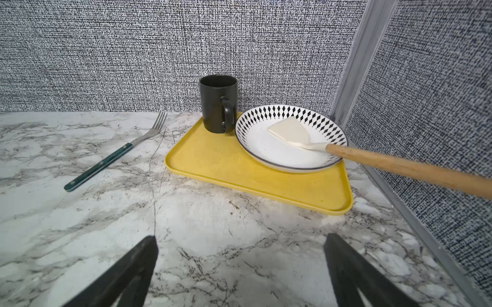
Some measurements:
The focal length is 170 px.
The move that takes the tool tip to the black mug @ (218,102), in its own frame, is 5cm left, 1cm up and 28cm forward.
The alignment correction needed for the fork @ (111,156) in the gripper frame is 24cm left and 7cm down.
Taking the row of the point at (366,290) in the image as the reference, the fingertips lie above it.
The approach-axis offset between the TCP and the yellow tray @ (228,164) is 20cm.
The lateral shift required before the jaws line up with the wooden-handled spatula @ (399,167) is 18cm right.
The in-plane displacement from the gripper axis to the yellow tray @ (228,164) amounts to 2cm left and 8cm down.
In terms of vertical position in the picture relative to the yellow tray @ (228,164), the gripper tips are further down.
